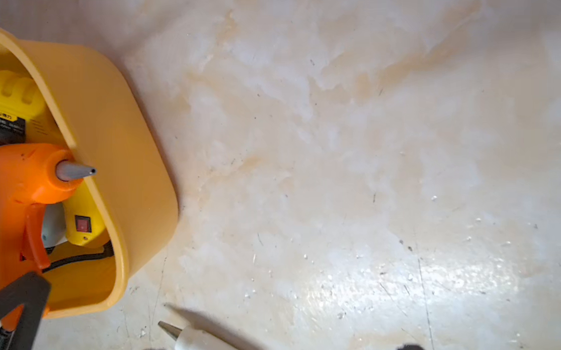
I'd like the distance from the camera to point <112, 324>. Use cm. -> 33.4 centimeters
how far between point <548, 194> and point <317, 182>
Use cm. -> 10.9 centimeters
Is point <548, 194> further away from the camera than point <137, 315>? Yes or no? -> no
